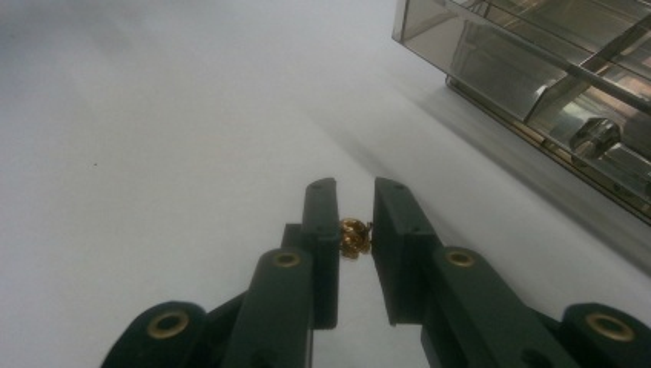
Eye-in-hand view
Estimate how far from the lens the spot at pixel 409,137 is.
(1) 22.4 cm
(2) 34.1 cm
(1)

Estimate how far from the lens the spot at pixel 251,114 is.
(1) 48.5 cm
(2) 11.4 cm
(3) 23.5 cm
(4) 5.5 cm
(3)

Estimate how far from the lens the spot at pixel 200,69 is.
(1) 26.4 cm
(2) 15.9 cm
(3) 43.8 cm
(1)

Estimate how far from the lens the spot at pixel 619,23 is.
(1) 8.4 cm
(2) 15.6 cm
(2)

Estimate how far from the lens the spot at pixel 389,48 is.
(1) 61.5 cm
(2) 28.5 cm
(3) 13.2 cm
(2)

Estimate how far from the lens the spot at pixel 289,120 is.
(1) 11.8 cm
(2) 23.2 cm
(2)

